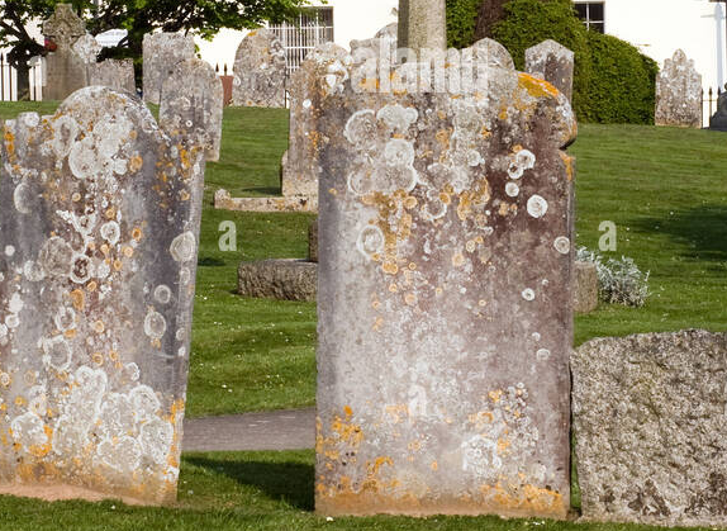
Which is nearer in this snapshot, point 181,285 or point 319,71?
point 181,285

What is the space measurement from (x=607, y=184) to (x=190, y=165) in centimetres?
1828

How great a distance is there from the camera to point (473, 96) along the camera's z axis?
918 cm

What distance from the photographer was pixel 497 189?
29.9ft

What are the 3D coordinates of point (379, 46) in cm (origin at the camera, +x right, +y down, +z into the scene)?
(17, -235, 2176)

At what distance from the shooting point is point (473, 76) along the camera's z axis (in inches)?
363

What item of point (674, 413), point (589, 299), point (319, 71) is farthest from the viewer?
point (319, 71)

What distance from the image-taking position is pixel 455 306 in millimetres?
9156

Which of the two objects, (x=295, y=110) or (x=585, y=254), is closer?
(x=585, y=254)

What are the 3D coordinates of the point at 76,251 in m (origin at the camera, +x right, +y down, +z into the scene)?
(-1.34, -0.07, 9.56)

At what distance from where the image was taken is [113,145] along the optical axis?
9.58 metres

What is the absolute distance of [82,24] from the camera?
3208cm

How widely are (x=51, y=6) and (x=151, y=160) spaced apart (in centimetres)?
2865

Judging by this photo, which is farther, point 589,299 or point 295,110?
point 295,110

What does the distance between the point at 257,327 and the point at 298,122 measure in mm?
6578

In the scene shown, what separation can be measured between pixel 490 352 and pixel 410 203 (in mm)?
759

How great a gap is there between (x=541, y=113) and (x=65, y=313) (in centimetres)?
243

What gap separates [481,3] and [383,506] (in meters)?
34.1

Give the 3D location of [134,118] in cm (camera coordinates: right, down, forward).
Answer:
(-107, -69, 956)

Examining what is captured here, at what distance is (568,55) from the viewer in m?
29.7

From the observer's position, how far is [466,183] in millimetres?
9127

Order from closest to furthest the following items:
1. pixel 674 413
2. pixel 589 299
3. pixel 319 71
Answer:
pixel 674 413
pixel 589 299
pixel 319 71

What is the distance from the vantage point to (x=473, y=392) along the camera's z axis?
30.2 feet
